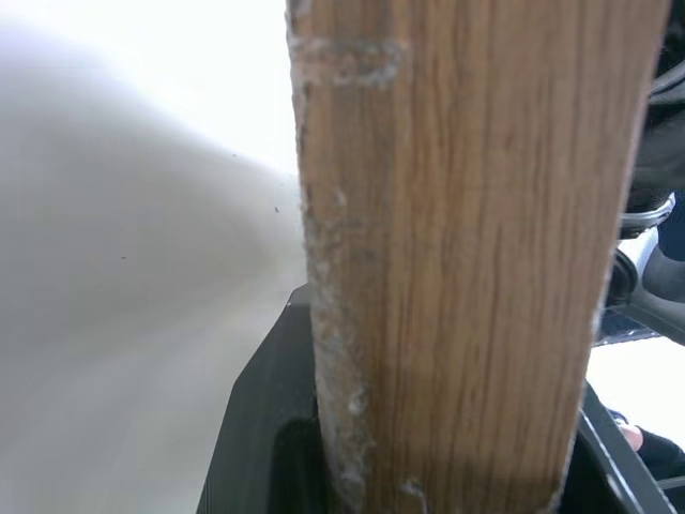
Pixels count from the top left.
Question: If I'm looking through this camera, how far away is point x=484, y=474? No need to be exact. Answer in a sentence.
Answer: Measured from the camera, point x=484, y=474 is 2 inches away.

Question: how far between point x=595, y=433 and point x=258, y=357
No need to be exact. Answer in a sentence.
Answer: The distance of point x=595, y=433 from point x=258, y=357 is about 2 inches.

Question: Quick one: depth of point x=258, y=357? No need to be exact. Answer in a sentence.
Answer: The camera is separated from point x=258, y=357 by 3 inches.

Question: Is point x=595, y=433 less than 1.2 inches away from where the picture was taken? Reply YES or NO.
Answer: NO.

